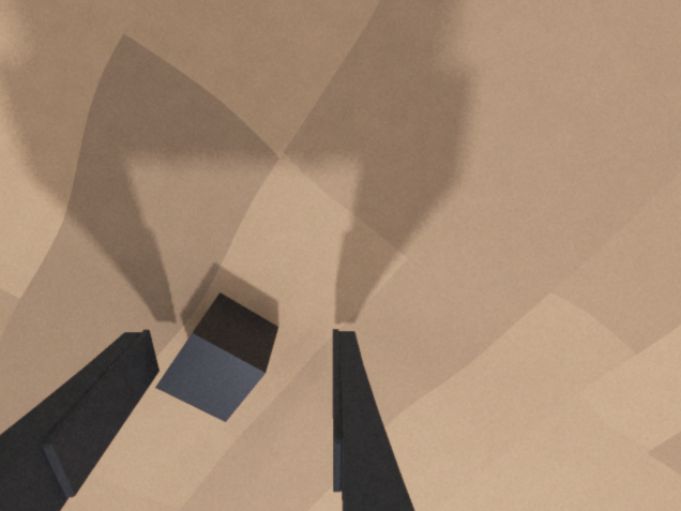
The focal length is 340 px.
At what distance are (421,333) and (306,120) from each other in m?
0.09

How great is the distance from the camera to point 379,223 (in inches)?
4.68

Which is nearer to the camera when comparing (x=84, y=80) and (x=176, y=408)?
(x=84, y=80)

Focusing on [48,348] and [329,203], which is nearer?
[329,203]

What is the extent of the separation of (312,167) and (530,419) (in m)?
0.15

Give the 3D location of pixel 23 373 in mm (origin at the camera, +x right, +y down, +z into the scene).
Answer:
(-134, 50, 142)

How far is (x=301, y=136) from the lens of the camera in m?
0.11

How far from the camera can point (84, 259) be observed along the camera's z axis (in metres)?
0.12

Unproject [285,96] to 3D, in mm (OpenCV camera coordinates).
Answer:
(-17, -49, 104)

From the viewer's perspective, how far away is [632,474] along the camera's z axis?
16.9 centimetres

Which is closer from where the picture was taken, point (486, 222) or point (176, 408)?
point (486, 222)

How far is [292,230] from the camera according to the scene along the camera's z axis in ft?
0.39

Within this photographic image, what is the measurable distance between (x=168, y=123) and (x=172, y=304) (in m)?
0.07

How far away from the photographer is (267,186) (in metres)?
0.11

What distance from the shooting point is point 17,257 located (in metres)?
0.12

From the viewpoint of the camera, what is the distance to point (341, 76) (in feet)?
0.33

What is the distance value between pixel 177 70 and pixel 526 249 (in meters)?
0.13
